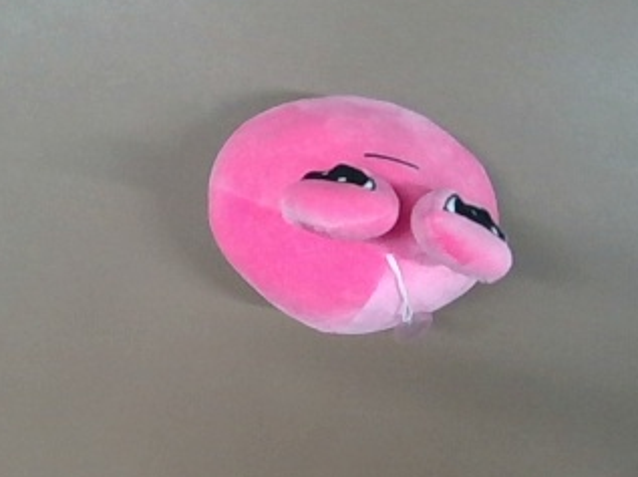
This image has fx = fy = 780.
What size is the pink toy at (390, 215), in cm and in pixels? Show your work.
Physical span ≈ 17.4 cm
Edges: (210, 215), (496, 215)
Span in the image = 496 - 210 = 286 px
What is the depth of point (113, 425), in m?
0.62
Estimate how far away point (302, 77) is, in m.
0.54
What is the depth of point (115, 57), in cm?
54.3
